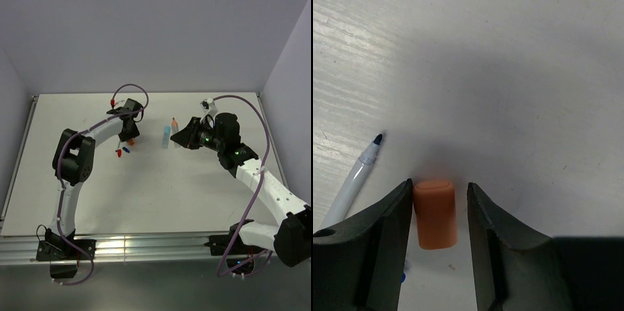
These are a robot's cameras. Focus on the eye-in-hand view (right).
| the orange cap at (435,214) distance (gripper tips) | 1.6 centimetres. |
